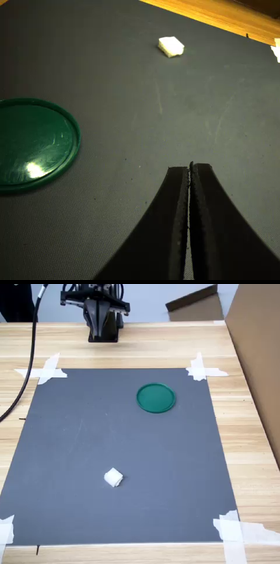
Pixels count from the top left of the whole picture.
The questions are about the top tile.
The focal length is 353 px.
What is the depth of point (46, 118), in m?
0.273
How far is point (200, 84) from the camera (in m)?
0.365
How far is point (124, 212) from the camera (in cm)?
25.2
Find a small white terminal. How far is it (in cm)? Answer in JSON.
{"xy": [170, 46], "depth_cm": 37.8}
